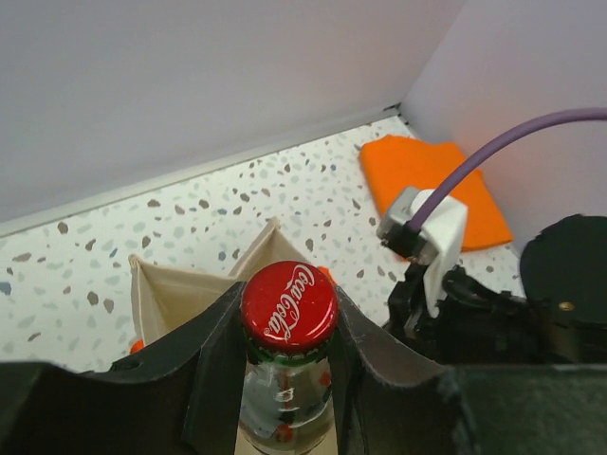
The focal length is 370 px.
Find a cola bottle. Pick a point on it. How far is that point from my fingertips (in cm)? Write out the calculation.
Where the fingertips would meet: pixel (289, 291), depth ≈ 14.8 cm
Cola bottle: pixel (289, 299), depth ≈ 10.8 cm
Forward = object depth - fingertip depth = 10.8 - 14.8 = -4.0 cm
Right of the fingertips ≈ 0.2 cm
Down from the fingertips ≈ -0.4 cm
Total distance = √(forward² + right² + down²) = √((-4.0)² + 0.2² + (-0.4)²) = 4.0 cm
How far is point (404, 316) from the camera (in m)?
0.255
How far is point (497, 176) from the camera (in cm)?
80.0
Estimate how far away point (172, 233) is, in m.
0.574
